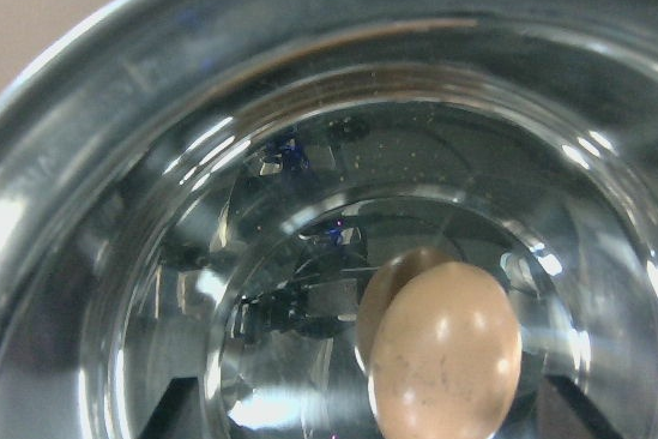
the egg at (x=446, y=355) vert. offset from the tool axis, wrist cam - Up 0.6 inches.
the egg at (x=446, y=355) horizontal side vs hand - Right.
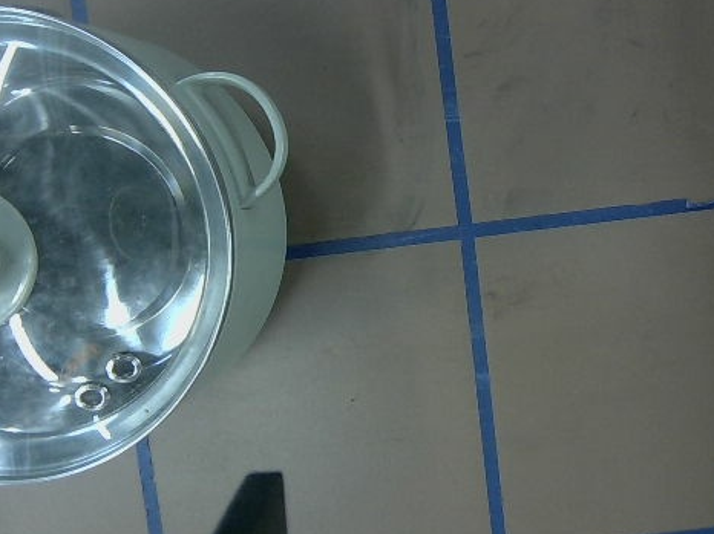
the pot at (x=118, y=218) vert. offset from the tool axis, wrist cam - Up 1.5 inches.
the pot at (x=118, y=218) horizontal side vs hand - Left.
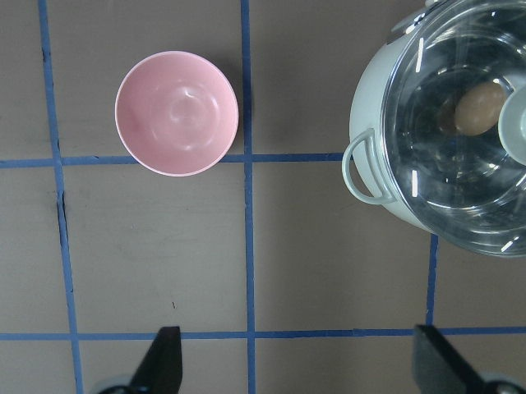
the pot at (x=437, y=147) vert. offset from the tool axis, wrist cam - Up 3.4 inches.
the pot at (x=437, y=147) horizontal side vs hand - Right.
